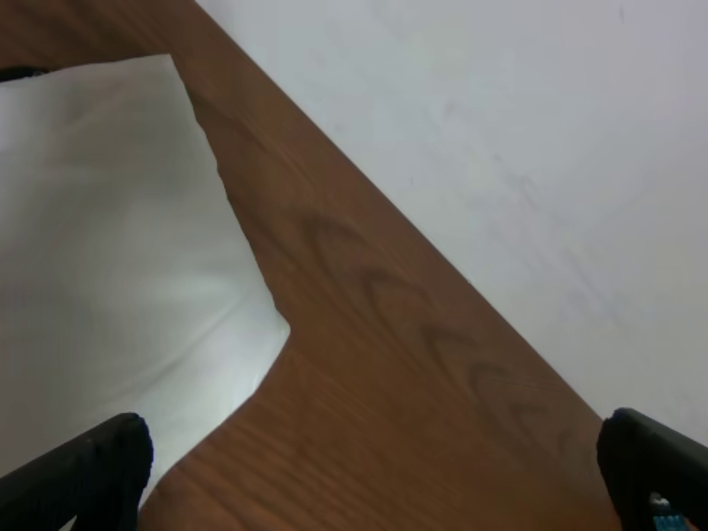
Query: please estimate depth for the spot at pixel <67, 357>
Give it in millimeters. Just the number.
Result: 198
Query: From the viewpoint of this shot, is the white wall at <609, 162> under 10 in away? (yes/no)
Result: no
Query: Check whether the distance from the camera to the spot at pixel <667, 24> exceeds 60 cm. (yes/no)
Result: no
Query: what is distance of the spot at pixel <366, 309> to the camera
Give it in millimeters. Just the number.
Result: 497
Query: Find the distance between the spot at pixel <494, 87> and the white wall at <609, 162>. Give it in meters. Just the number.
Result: 0.123
